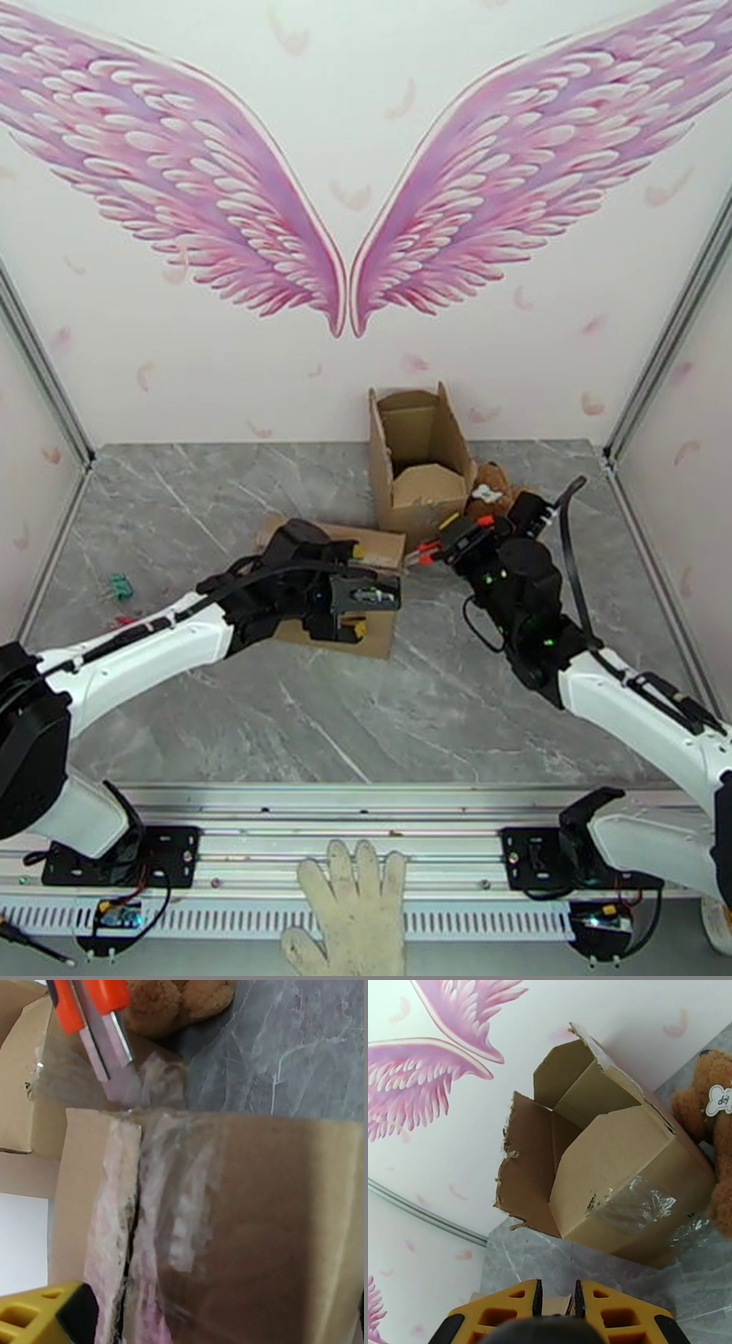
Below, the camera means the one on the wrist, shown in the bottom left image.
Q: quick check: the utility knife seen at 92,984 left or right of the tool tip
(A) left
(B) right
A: (A) left
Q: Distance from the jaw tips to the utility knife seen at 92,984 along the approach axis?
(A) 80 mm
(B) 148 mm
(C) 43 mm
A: (C) 43 mm
